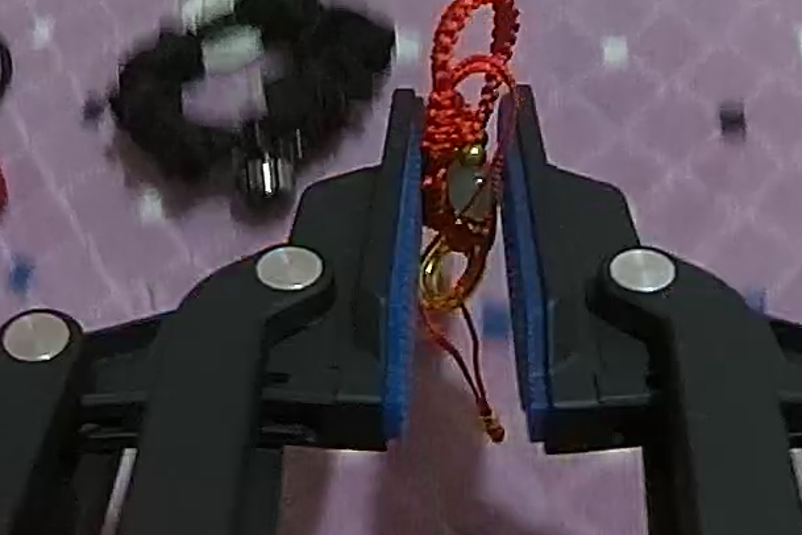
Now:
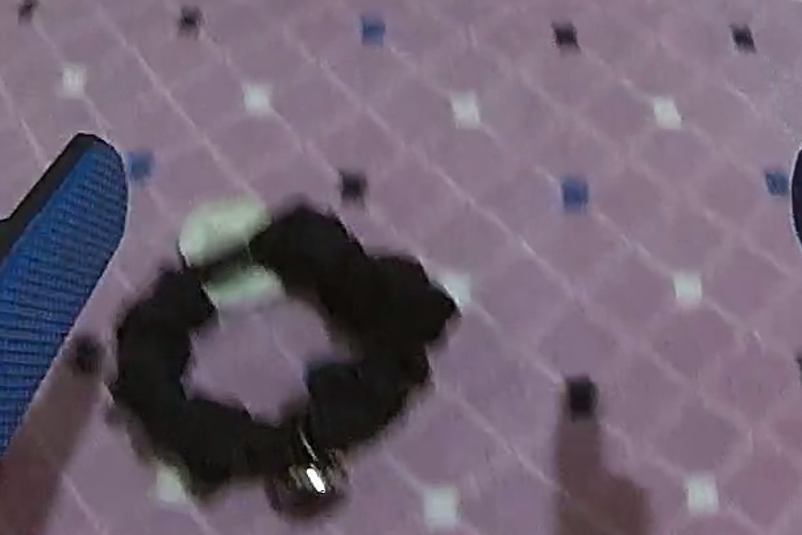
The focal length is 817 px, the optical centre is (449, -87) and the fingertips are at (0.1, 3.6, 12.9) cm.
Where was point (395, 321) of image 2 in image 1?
[340, 44]
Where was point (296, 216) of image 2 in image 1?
out of view
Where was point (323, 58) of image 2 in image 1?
out of view
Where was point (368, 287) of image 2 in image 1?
[323, 21]
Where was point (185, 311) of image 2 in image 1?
[177, 56]
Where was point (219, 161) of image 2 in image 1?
out of view
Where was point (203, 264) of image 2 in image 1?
[198, 27]
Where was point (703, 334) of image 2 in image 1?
[629, 88]
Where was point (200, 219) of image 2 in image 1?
out of view
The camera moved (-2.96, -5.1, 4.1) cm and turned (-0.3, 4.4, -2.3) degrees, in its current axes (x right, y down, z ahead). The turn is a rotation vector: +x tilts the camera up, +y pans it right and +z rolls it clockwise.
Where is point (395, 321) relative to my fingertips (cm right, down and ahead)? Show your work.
Same point in image 1: (340, 44)
Lens distortion: too large to triangulate
Estimated depth ≈ 14.1 cm
Right of the camera ≈ -1.0 cm
Down from the camera ≈ 7.7 cm
From the fingertips = (right, down, depth) − fingertips = (-1.0, 7.7, 14.1) − (0.1, 3.6, 12.9) = (-1.1, 4.1, 1.2) cm
Between the fingers? no
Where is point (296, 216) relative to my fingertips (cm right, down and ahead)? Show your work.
Same point in image 1: out of view, so can't triangulate
Estimated depth ≈ 16.6 cm
Right of the camera ≈ -3.3 cm
Down from the camera ≈ 6.6 cm
From the fingertips = (right, down, depth) − fingertips = (-3.3, 6.6, 16.6) − (0.1, 3.6, 12.9) = (-3.4, 3.0, 3.7) cm
Between the fingers? no
